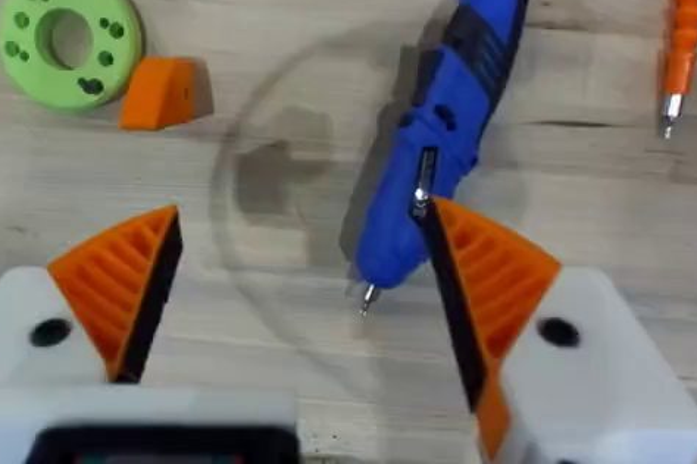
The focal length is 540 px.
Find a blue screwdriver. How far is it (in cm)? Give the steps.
Pixel: (437, 141)
Edge pixels: (402, 116), (478, 145)
Span in pixels = sqrt((478 - 402)^2 + (145 - 116)^2) = 81 px
True span ≈ 4.9 cm
Depth = focal length * true span / span in pixels = 540 * 4.9 / 81 = 32.7 cm
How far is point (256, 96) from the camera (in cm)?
36.4
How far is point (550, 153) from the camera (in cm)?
36.3
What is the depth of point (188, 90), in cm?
34.2
